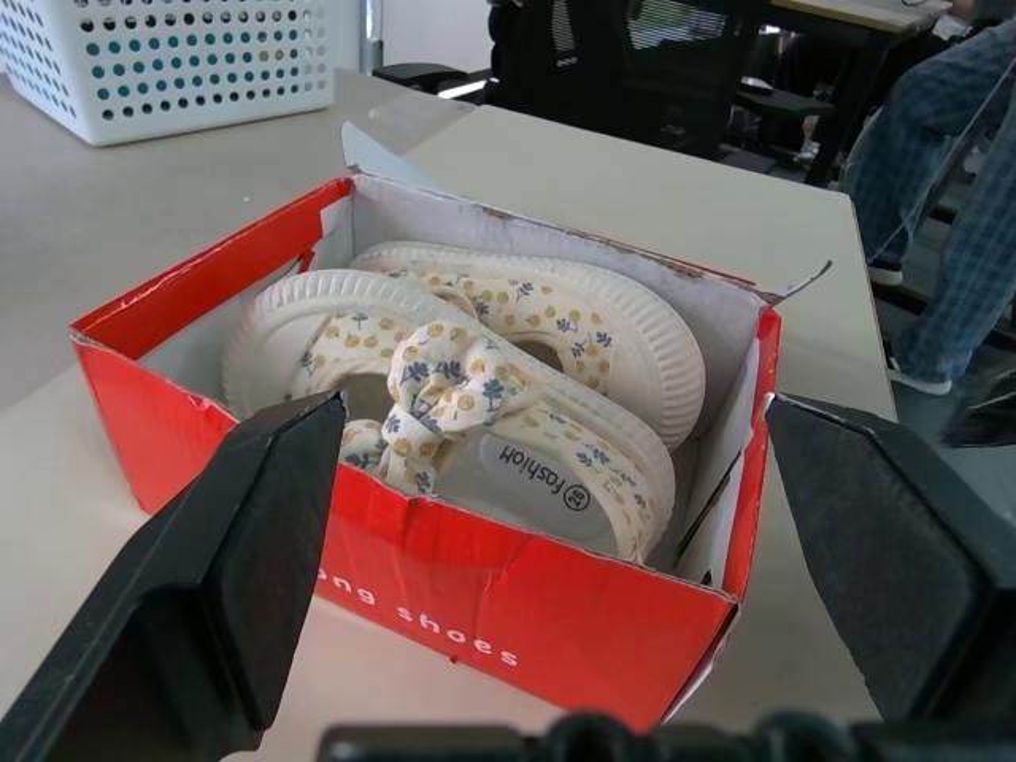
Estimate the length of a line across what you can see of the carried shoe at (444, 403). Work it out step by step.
Physical size: about 15.4 cm
Edges: (247, 312), (672, 510)
Size in pixels = sqrt((672 - 247)^2 + (510 - 312)^2) = 469 px
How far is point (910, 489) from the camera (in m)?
0.070
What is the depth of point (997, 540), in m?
0.063
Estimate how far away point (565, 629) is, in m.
0.152
